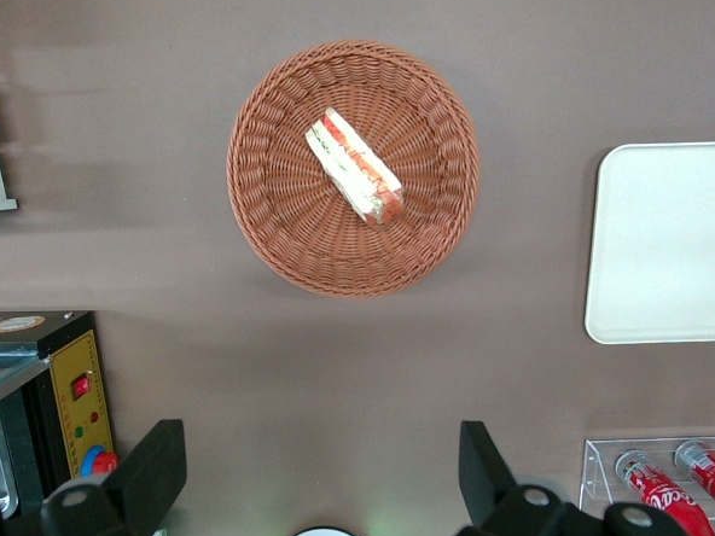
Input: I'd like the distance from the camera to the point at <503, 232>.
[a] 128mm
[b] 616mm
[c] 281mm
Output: [b] 616mm
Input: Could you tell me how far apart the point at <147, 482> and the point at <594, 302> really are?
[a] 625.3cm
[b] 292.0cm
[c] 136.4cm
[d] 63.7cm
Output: [d] 63.7cm
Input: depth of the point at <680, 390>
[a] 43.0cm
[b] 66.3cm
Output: [b] 66.3cm
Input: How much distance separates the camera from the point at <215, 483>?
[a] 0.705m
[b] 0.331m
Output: [a] 0.705m
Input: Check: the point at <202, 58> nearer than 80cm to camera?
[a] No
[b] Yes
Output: [b] Yes
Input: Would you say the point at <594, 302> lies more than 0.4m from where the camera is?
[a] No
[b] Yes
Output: [b] Yes
